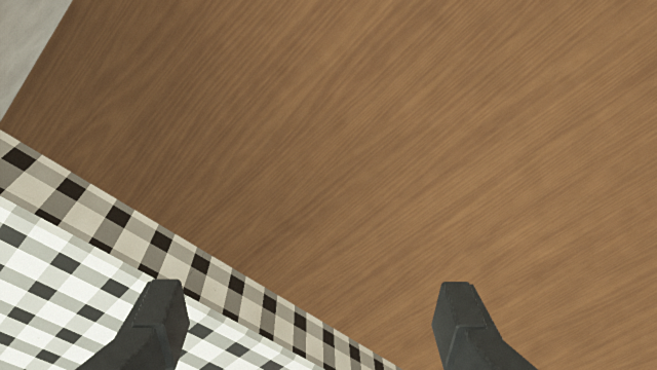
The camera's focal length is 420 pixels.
what is distance of pixel column 383, row 281 to the camera
(1) 103.3 cm
(2) 158.2 cm
1
what is distance of pixel column 127, row 105 to the camera
(1) 37.2 cm
(2) 75.8 cm
2
what is distance of pixel column 344, row 178 to the camera
(1) 86.0 cm
(2) 47.7 cm
(3) 280.2 cm
(4) 155.2 cm
1
what is distance of pixel column 443, row 149 to the camera
(1) 116.6 cm
(2) 82.9 cm
2
what is distance of pixel column 501, row 265 to the camera
(1) 101.6 cm
(2) 49.2 cm
1
what is distance of pixel column 219, row 345 to the camera
(1) 17.9 cm
(2) 8.8 cm
1
Between pixel column 383, row 281 and pixel column 219, row 345, what's the distance?
(1) 88.9 cm
(2) 43.6 cm
(3) 62.3 cm
1
